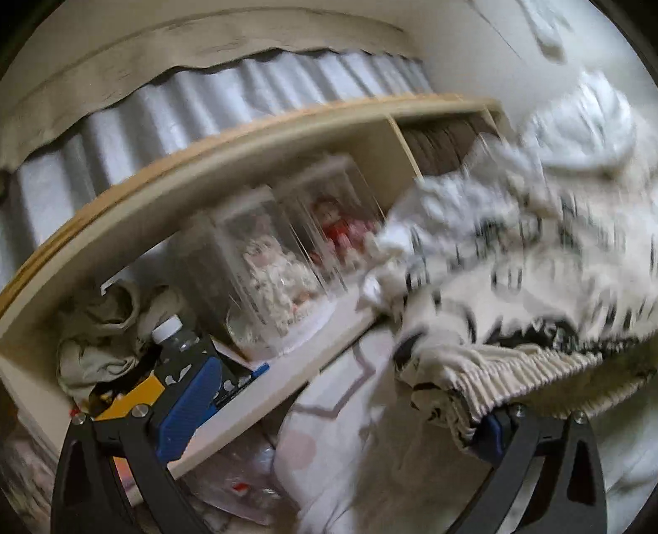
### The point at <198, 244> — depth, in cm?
The depth is 29.7 cm.

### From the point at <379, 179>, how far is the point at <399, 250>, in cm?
That's roughly 16.1 cm.

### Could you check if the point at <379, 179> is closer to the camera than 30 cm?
No

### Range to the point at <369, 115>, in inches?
Around 14.1 in.

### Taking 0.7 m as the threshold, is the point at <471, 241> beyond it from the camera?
No

